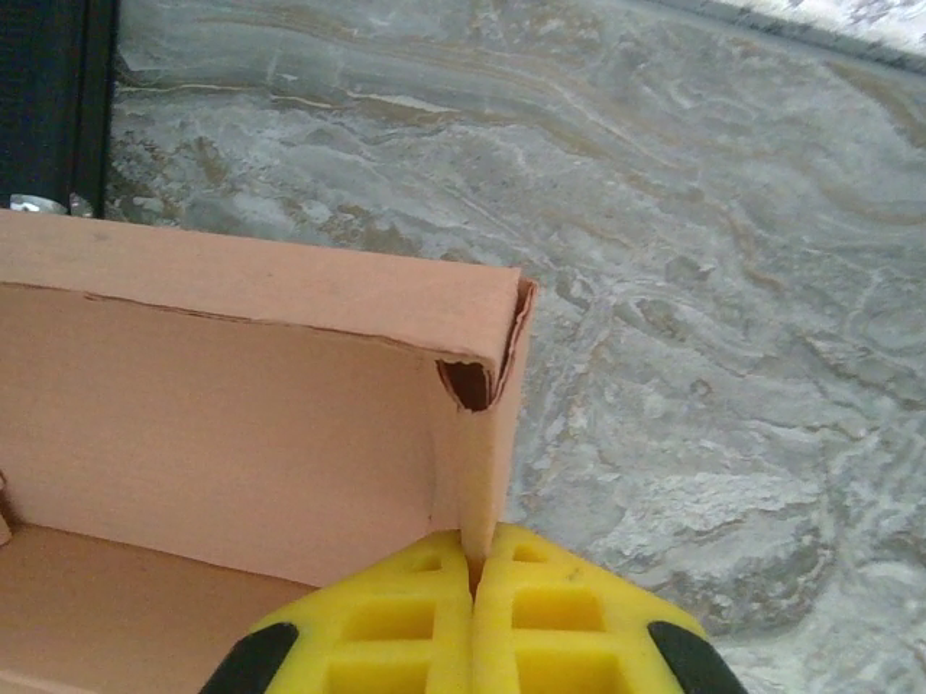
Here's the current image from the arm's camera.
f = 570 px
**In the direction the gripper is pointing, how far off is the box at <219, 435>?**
It's 4.9 centimeters.

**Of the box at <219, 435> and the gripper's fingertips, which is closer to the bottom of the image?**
The gripper's fingertips are nearer the bottom of the image than the box at <219, 435>.

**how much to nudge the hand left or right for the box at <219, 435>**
Estimate: 6.3 centimeters left.

